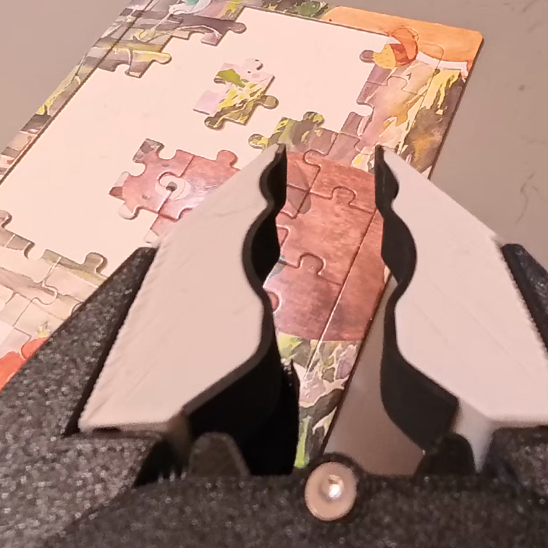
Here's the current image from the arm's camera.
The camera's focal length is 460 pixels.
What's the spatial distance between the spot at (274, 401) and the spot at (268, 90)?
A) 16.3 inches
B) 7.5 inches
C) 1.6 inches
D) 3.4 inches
B
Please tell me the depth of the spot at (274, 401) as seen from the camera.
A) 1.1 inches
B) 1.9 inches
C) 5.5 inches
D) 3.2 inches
D
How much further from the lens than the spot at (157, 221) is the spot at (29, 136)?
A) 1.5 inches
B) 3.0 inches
A
